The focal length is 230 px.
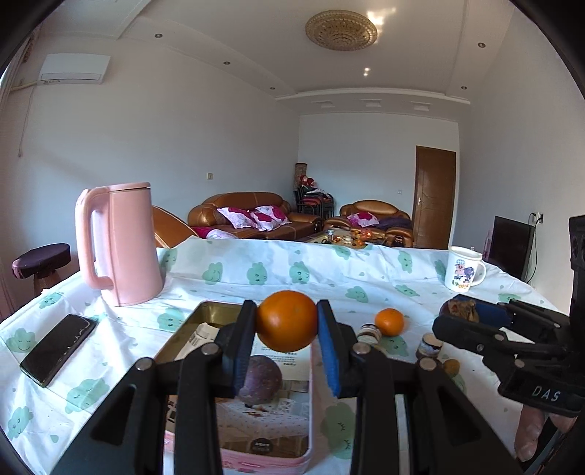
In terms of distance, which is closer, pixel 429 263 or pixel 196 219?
pixel 429 263

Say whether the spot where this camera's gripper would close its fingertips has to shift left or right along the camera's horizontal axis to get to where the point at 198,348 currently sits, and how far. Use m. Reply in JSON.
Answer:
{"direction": "left", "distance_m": 0.034}

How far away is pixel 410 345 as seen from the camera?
265 mm

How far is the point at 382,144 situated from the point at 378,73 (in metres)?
1.659

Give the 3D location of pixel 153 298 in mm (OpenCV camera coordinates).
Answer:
(-248, 90, 359)

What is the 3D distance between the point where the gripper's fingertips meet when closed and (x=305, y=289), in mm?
311

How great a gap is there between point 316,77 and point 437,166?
2.837 metres

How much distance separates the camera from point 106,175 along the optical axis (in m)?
1.603

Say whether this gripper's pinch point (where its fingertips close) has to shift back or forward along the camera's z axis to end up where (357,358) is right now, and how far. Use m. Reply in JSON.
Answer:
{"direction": "back", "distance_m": 0.058}

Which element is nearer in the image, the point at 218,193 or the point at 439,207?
the point at 218,193

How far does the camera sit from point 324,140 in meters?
4.442

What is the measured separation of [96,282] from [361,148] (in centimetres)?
479.2

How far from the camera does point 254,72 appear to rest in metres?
2.671

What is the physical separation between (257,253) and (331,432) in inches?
16.20

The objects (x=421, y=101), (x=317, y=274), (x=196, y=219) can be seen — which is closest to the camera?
(x=317, y=274)

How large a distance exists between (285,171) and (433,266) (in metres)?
4.313

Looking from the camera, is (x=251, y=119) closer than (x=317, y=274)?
No

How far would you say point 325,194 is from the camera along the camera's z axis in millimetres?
4377

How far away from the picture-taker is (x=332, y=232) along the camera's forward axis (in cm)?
229.2

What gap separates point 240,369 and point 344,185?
474.3 centimetres

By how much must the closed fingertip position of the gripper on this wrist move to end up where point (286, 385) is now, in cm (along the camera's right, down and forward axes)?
(0.1, 10.9, 7.6)

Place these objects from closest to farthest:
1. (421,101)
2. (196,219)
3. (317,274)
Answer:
(317,274), (196,219), (421,101)

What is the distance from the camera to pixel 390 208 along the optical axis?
3.789m

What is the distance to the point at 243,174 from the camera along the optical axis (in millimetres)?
3433

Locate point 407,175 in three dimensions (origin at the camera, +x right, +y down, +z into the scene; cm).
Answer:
(241.0, -147.3, 379.9)

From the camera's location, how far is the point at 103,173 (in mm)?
1570

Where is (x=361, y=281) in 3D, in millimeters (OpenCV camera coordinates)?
(167, 70, 473)
